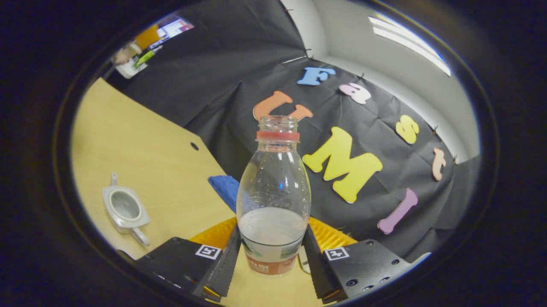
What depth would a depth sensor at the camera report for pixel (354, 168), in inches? about 22.1 in
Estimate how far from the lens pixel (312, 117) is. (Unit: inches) about 28.4 in
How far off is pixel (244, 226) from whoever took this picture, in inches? about 3.9 in
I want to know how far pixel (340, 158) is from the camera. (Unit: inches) about 23.4 in
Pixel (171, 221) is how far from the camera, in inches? about 6.8 in
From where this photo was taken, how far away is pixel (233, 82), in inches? about 32.7 in
